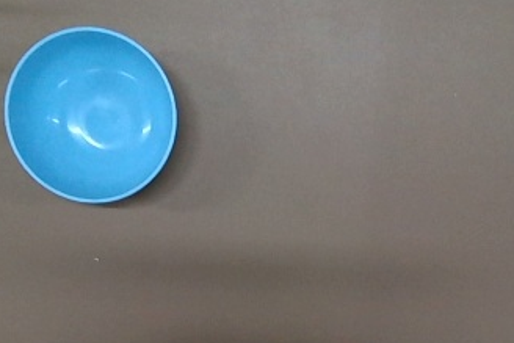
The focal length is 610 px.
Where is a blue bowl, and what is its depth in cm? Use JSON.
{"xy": [88, 107], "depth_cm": 50.8}
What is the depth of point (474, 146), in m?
0.53
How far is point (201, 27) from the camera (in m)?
0.51
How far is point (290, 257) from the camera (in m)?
0.54
